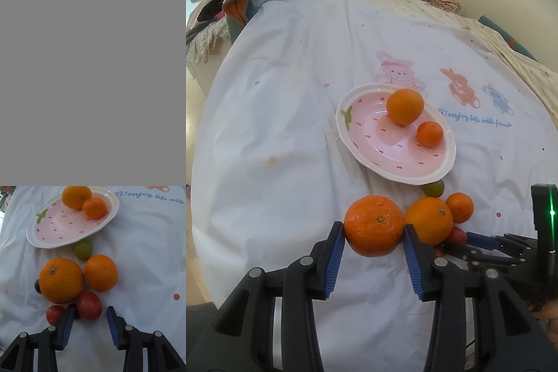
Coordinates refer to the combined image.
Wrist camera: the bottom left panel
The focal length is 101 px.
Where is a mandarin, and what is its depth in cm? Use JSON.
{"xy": [101, 272], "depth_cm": 10.7}
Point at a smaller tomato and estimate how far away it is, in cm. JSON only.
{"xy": [54, 314], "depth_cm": 12.4}
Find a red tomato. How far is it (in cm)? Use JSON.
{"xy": [89, 306], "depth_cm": 11.2}
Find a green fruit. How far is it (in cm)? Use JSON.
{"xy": [83, 249], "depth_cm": 13.6}
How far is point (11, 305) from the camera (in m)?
0.164
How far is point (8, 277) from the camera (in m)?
0.173
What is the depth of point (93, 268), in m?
0.111
